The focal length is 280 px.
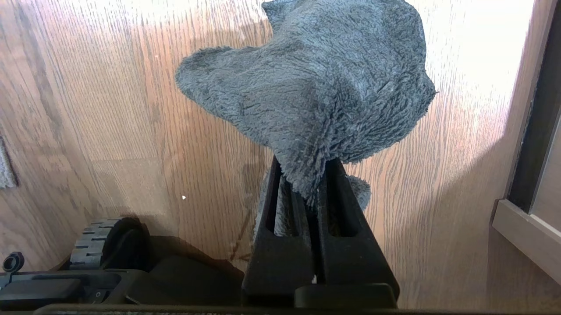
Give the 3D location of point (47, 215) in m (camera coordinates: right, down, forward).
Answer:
(-0.452, 0.115, 0.549)

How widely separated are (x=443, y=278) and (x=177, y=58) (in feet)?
2.20

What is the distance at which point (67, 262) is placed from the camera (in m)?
0.43

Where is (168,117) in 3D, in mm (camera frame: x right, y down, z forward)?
(-184, -68, 474)

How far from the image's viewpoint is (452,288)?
592 millimetres

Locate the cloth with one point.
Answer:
(316, 92)

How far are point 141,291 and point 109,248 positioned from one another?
14.1 centimetres

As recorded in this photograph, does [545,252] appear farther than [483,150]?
No

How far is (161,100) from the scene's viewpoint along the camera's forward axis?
0.46 metres

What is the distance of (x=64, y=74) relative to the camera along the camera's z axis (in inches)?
17.85

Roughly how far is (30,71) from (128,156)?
19.7 centimetres

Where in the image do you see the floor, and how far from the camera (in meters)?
[109, 110], 0.472 meters

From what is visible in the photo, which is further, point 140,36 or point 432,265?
point 432,265

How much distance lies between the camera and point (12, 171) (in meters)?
0.52

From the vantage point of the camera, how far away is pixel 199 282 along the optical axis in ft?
1.57

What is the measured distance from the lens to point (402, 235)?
0.55 m

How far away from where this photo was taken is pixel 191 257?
1.881 ft

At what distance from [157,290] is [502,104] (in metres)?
0.60
